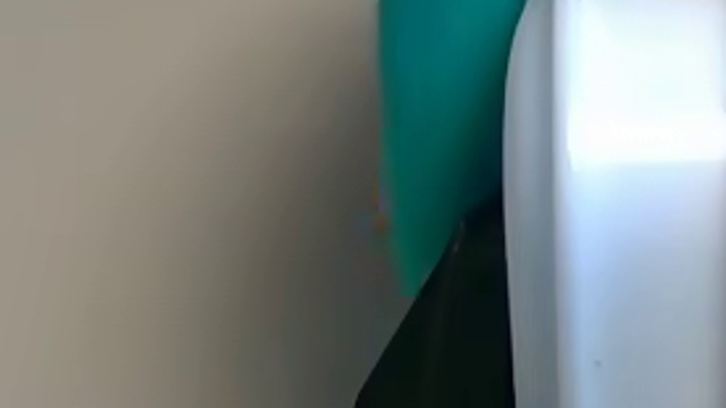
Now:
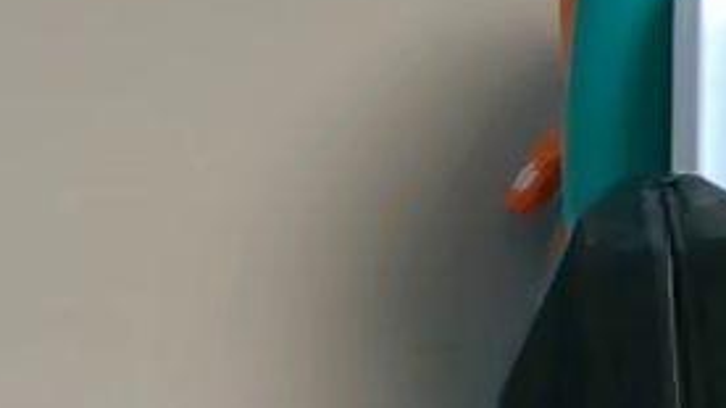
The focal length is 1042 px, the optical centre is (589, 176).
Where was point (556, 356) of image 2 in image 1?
on the gripper
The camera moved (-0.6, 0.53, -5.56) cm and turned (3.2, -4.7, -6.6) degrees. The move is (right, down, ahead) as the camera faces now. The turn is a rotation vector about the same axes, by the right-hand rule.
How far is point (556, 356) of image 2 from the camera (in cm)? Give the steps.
Same point in image 1: it moves with the camera, so can't triangulate
Depth ≈ 8.7 cm
